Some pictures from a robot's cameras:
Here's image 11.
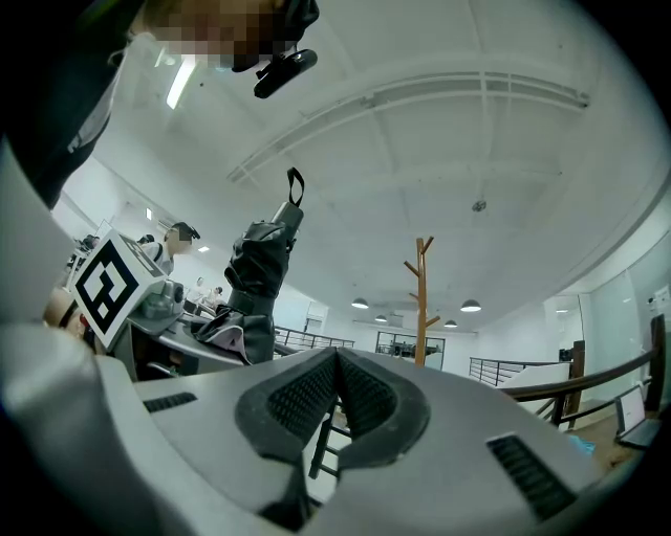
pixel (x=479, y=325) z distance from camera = 5.06 metres.
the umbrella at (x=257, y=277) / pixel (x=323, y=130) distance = 2.36 metres.
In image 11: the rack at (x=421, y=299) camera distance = 0.57 metres.
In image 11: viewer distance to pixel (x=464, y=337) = 5.38 metres.
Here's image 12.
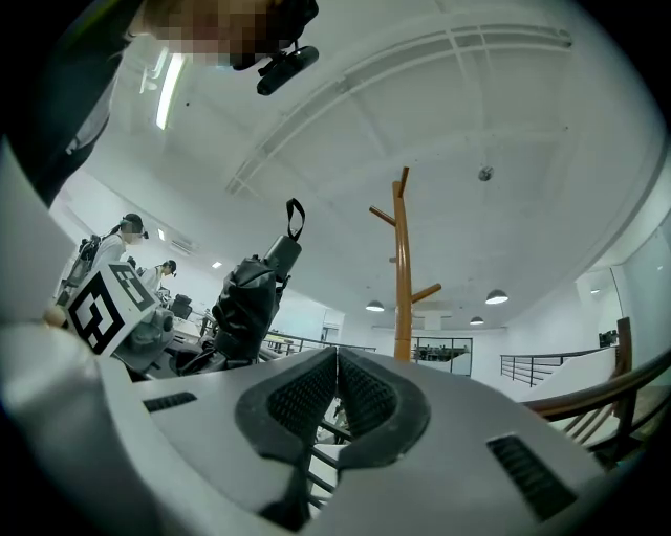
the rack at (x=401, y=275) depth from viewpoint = 0.32 metres.
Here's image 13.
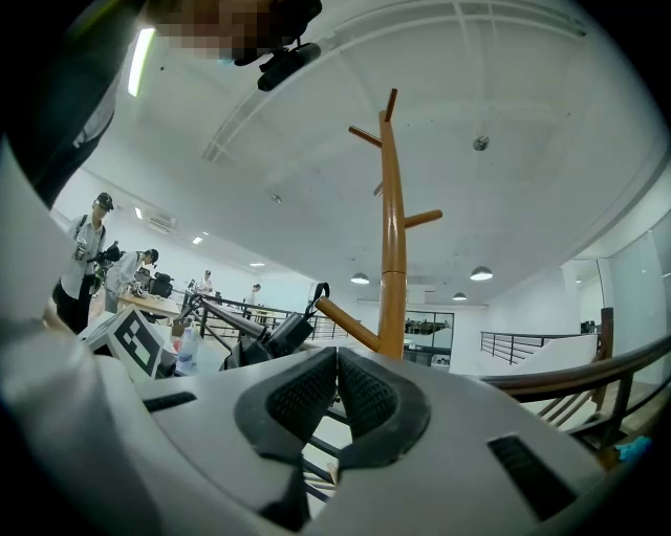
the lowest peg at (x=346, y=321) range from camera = 0.17 metres.
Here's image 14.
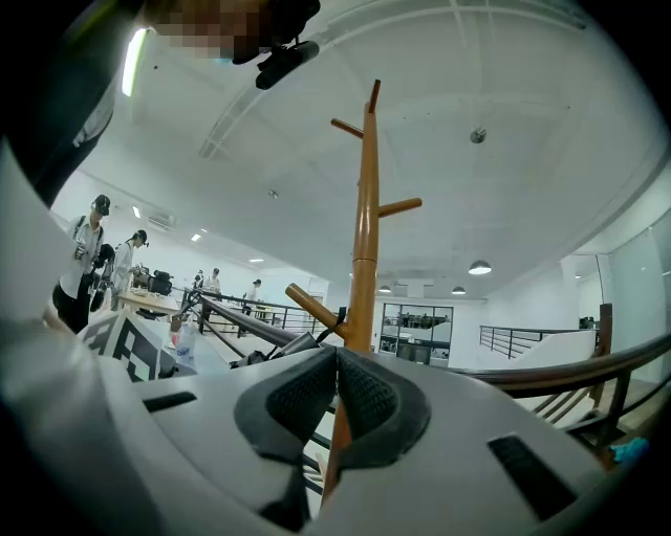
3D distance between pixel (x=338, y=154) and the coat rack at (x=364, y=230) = 2.70 metres.
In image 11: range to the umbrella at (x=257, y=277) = 0.15 metres.
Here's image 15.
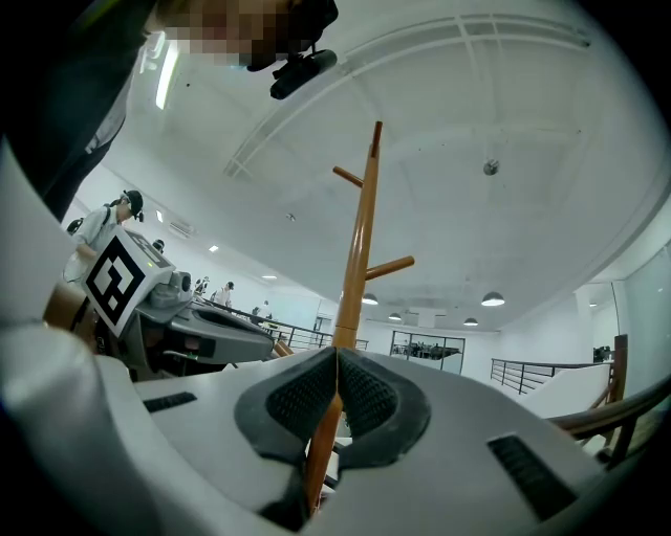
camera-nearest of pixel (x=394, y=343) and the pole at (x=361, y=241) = The pole at (x=361, y=241).
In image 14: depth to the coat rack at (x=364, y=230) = 0.20 metres.
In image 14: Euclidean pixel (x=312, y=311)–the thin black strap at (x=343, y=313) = 0.03 metres.
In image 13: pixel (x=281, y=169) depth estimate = 2.56 metres.
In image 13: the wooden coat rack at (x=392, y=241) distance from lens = 0.20 metres.
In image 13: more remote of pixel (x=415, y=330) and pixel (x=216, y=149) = Pixel (x=415, y=330).
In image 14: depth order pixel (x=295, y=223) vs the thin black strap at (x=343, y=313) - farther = Pixel (x=295, y=223).
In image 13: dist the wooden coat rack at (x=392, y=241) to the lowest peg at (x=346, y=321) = 0.12 metres.
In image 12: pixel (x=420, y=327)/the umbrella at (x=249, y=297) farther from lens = Pixel (x=420, y=327).
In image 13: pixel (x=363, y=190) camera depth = 2.80 metres.
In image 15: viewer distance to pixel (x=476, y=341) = 4.59 metres.
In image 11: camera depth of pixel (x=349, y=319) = 6.99 metres.
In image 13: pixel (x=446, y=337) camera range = 5.43 metres.
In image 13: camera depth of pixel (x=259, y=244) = 4.17 metres.
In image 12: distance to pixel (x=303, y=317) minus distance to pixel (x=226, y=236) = 2.28 metres.
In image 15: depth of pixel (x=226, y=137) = 1.82 metres.
